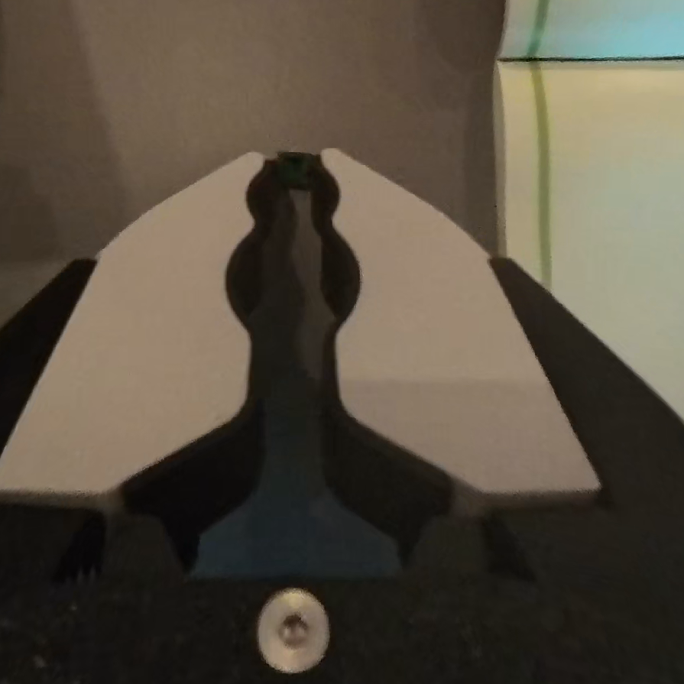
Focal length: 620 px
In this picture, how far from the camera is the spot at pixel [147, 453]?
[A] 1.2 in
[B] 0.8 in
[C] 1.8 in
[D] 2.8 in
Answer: D
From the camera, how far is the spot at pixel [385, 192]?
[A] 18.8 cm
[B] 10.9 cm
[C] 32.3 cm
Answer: B
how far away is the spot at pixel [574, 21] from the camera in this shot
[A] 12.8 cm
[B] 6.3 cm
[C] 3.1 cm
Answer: A
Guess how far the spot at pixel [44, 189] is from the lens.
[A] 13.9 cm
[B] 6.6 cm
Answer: A
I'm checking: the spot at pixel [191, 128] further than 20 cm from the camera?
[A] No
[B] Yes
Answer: A
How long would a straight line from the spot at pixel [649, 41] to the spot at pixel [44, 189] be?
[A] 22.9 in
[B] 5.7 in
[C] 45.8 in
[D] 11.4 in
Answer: B
